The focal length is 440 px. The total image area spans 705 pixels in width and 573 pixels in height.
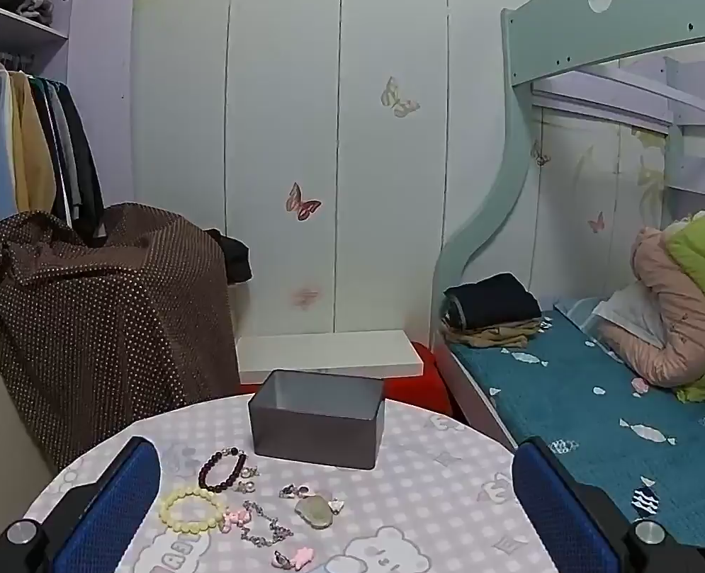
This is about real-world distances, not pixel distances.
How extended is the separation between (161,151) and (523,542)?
1546mm

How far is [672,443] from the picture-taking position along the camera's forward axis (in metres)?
0.83

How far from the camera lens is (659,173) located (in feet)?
5.28

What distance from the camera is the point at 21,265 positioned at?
79.1 centimetres

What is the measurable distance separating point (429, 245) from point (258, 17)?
1.05m

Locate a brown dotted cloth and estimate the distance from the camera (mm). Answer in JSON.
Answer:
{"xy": [110, 318], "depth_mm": 792}

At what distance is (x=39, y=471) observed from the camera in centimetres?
87.2

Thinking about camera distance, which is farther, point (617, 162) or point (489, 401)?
point (617, 162)

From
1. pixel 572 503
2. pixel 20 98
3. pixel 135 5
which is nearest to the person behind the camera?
pixel 572 503

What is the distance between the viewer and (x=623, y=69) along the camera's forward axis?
4.786 feet

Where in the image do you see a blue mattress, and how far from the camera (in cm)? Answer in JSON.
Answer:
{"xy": [656, 424], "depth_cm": 92.3}

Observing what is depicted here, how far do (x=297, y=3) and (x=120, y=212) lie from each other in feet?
3.14

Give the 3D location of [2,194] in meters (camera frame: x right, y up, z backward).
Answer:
(-0.904, 0.261, -0.852)

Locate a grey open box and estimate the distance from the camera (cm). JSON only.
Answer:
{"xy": [316, 428], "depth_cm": 44.8}

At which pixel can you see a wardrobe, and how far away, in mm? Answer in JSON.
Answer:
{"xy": [302, 141], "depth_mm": 1471}

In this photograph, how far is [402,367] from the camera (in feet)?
4.57

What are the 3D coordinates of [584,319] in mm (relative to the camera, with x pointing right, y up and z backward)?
(916, -117, -1555)

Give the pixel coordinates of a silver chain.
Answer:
(266,530)

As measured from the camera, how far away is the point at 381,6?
1358mm

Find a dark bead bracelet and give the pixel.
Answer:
(222, 470)

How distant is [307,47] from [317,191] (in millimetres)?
534

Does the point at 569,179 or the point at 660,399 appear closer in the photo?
the point at 660,399

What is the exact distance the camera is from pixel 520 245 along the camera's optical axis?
1641mm
